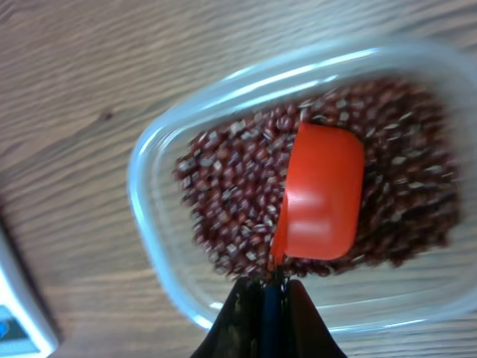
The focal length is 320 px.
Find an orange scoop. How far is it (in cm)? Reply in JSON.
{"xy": [316, 229], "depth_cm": 13.4}
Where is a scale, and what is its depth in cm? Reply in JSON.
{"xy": [9, 331], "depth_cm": 27.3}
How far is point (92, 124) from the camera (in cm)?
22.6
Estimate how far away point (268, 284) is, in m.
0.09
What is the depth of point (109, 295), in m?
0.26
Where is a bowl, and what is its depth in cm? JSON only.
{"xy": [383, 297], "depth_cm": 21.5}
